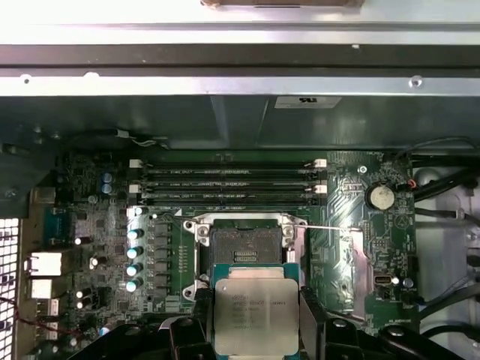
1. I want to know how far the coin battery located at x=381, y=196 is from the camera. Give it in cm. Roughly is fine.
24 centimetres
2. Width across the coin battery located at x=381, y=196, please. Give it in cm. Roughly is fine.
2 centimetres
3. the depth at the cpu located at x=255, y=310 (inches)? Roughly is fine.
6 inches
